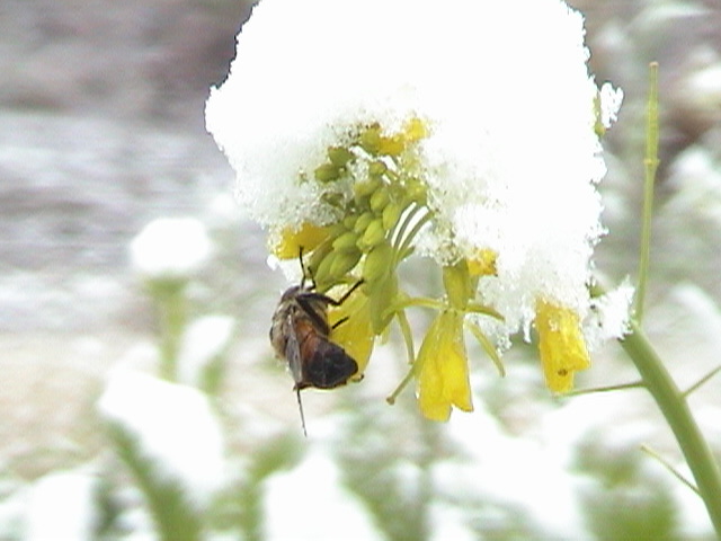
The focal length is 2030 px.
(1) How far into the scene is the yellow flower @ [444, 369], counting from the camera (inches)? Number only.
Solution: 9.3
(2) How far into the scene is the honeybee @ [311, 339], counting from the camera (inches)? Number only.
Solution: 9.9
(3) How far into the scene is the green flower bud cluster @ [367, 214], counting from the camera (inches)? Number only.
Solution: 9.1
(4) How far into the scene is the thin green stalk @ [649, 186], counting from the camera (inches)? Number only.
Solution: 10.2
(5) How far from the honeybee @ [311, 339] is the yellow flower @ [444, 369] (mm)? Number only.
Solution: 21
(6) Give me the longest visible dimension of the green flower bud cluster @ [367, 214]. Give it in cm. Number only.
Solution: 2.3
